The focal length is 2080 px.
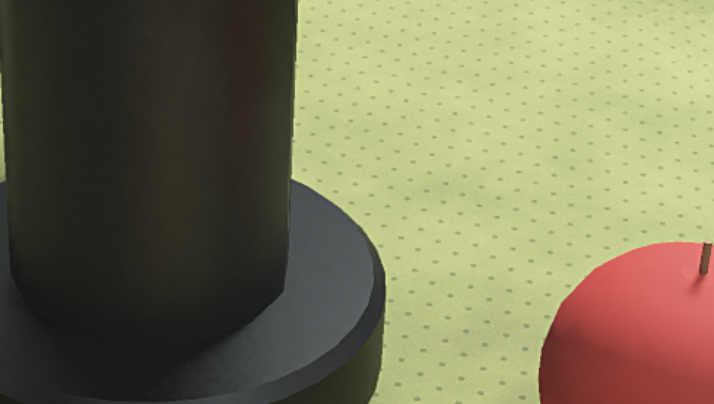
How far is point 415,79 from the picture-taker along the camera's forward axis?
0.806 meters

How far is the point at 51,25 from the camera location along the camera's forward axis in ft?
1.787

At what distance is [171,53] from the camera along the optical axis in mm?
543

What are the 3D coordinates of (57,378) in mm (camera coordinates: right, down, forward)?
(-83, 49, 577)

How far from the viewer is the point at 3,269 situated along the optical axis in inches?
24.45

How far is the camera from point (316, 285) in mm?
622

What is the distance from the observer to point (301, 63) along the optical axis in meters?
0.813

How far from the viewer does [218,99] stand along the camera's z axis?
0.556m

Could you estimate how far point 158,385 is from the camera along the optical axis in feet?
1.892

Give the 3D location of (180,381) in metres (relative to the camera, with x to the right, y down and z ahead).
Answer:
(-0.049, 0.050, 0.579)

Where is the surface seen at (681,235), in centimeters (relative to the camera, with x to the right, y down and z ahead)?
(11.1, 1.2, 72.1)

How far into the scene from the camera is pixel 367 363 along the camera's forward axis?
2.011 ft
